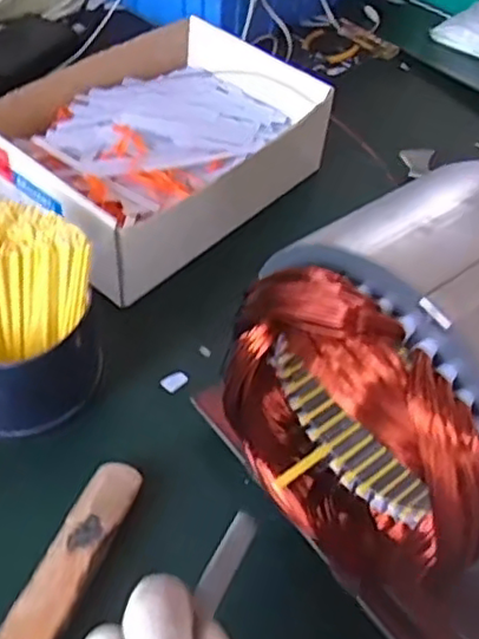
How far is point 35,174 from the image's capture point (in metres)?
0.468

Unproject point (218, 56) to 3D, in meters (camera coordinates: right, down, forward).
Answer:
(-0.019, -0.238, 0.609)

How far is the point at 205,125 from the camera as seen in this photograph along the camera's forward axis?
22.11 inches

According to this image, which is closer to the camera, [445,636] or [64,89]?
[445,636]

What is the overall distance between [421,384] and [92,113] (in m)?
0.403

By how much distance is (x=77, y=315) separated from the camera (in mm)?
400

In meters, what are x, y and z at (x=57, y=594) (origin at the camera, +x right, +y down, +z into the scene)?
(-0.091, 0.137, 0.351)

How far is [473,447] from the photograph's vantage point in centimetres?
24.6

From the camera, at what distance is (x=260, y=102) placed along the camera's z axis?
0.601 m

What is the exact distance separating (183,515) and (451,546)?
0.679 feet

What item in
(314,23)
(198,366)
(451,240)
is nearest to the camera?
(451,240)

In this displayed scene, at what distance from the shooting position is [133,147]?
1.729 ft

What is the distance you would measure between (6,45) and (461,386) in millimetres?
672

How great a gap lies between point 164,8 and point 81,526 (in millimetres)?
567

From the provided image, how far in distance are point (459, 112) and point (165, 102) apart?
0.323 m

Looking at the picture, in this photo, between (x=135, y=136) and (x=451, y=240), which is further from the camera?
(x=135, y=136)

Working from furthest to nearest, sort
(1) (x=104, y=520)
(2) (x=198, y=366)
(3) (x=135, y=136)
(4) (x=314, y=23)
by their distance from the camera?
1. (4) (x=314, y=23)
2. (3) (x=135, y=136)
3. (2) (x=198, y=366)
4. (1) (x=104, y=520)

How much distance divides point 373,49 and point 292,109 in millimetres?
231

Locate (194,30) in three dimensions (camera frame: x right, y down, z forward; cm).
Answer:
(-4.2, -26.5, 61.6)

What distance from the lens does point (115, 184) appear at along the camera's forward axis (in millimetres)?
498

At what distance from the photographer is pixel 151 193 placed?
50.3 centimetres

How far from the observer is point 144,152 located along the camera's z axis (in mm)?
528

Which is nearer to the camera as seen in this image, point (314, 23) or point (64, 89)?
point (64, 89)
